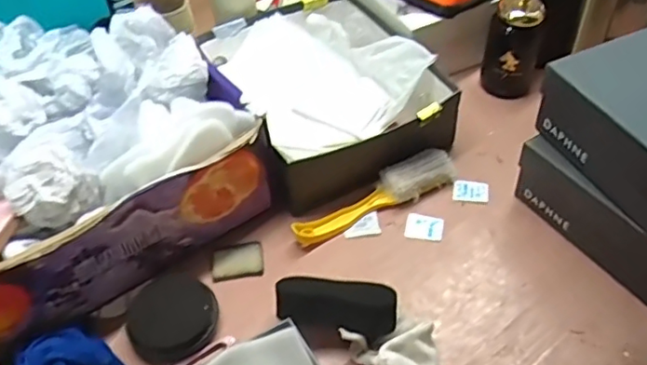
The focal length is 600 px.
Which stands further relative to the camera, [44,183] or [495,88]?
[495,88]

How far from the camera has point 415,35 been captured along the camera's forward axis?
2.810ft

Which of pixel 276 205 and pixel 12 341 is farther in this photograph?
pixel 276 205

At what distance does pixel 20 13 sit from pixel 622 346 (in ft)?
2.50

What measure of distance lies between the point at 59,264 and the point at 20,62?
0.754ft

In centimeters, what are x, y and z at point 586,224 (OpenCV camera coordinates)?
(30.2, 4.9, 66.2)

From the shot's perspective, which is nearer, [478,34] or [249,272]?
[249,272]

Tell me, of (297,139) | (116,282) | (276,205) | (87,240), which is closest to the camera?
(87,240)

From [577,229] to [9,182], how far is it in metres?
0.61

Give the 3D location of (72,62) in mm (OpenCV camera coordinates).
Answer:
(-268, -128, 671)

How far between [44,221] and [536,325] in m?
0.53

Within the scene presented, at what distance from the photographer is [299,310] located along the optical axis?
62.4 centimetres

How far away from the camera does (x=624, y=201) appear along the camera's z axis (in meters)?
0.60

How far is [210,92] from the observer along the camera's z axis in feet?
2.35

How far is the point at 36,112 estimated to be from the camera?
645mm

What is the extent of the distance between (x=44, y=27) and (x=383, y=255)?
48.0cm

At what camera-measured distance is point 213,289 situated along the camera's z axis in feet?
2.29

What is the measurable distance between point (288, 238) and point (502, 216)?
271 millimetres

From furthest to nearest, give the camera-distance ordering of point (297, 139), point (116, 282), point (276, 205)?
point (297, 139)
point (276, 205)
point (116, 282)

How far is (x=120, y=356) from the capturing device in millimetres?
642

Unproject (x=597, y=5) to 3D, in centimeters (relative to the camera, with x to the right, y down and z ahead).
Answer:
(39.4, -25.6, 83.2)

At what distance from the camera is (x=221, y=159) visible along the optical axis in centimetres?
64.6

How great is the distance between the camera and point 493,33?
846mm
